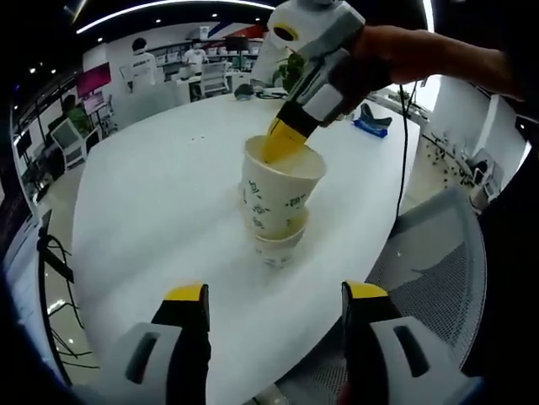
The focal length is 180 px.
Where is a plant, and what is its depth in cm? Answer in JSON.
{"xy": [290, 71], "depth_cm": 65.5}
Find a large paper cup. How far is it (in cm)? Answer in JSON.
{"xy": [278, 189], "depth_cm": 13.9}
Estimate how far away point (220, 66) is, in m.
2.199
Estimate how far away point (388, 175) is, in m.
0.459
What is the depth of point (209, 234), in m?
0.290
